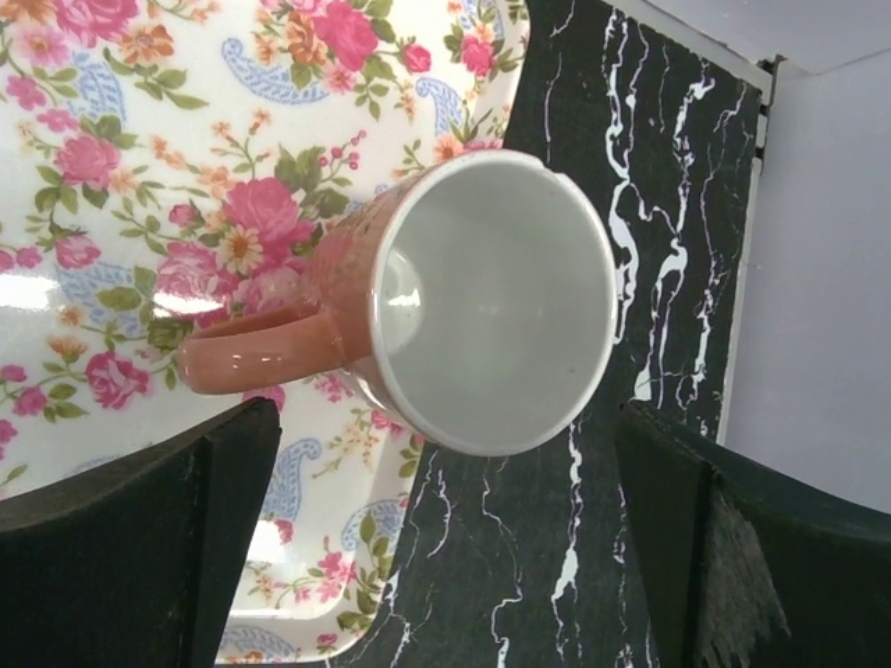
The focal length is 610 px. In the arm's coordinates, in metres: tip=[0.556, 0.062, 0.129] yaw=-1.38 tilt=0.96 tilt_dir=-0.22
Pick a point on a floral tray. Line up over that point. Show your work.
Floral tray: at (50, 167)
Spot straight below the gripper: (431, 408)
Error right in the picture: about -0.087 m
Error up in the picture: about 0.073 m
Picture right, in the arm's axes = (cos(yaw), sin(yaw)) = (cos(-1.38), sin(-1.38)) = (0.190, -0.982)
Picture up, in the arm's axes = (-sin(yaw), cos(yaw)) = (0.982, 0.190)
Move = error right * picture right + error up * picture up = -0.087 * (0.190, -0.982) + 0.073 * (0.982, 0.190) = (0.055, 0.099) m
Target = tip + move = (0.556, 0.062) + (0.055, 0.099) = (0.611, 0.161) m
Distance to move = sqrt(0.055^2 + 0.099^2) = 0.113 m
Lined up already (within 0.02 m)? 0.113 >= 0.02, so no
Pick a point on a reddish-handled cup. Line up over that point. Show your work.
Reddish-handled cup: at (482, 299)
Spot straight below the gripper: (431, 408)
Error right in the picture: about 0.049 m
Error up in the picture: about 0.030 m
Picture right, in the arm's axes = (cos(yaw), sin(yaw)) = (cos(-1.38), sin(-1.38)) = (0.190, -0.982)
Picture up, in the arm's axes = (-sin(yaw), cos(yaw)) = (0.982, 0.190)
Move = error right * picture right + error up * picture up = 0.049 * (0.190, -0.982) + 0.030 * (0.982, 0.190) = (0.039, -0.042) m
Target = tip + move = (0.556, 0.062) + (0.039, -0.042) = (0.595, 0.020) m
Distance to move = sqrt(0.039^2 + (-0.042)^2) = 0.057 m
Lined up already (within 0.02 m)? 0.057 >= 0.02, so no
